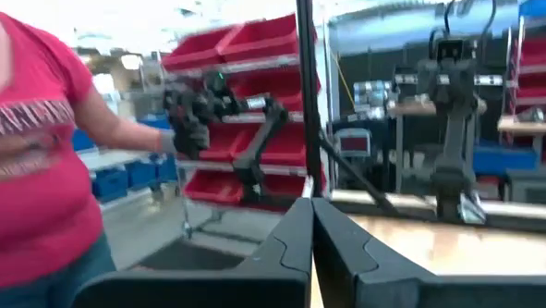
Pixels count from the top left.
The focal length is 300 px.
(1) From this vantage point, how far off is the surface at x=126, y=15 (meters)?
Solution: 3.23 m
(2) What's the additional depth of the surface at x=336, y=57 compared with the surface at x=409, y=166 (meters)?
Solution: 1.56 m
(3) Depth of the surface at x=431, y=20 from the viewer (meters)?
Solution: 3.91 m
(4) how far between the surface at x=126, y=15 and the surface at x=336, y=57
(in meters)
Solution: 2.82 m
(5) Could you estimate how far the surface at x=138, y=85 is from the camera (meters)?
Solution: 3.64 m
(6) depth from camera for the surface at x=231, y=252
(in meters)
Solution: 2.39 m
